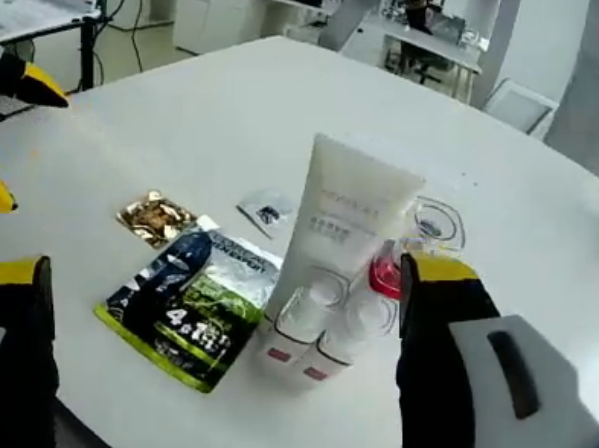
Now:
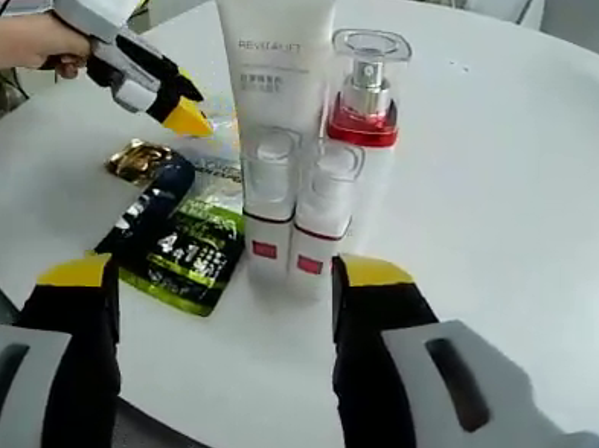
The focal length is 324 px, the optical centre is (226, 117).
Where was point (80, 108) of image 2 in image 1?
[101, 134]
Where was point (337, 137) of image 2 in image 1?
[378, 290]
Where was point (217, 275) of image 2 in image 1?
[220, 356]
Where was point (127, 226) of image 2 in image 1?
[137, 288]
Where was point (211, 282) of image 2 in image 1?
[214, 362]
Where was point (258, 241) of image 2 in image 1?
[276, 348]
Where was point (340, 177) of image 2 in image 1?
[372, 329]
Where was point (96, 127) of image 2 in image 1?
[114, 160]
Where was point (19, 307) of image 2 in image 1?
hidden
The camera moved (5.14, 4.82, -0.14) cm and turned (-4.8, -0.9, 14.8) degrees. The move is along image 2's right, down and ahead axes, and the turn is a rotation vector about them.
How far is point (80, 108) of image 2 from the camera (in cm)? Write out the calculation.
In image 1: (101, 134)
Lens distortion: too large to triangulate
Depth ≈ 46.2 cm
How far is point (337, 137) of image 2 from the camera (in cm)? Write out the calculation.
In image 1: (378, 290)
Lens distortion: too large to triangulate
Depth ≈ 15.3 cm
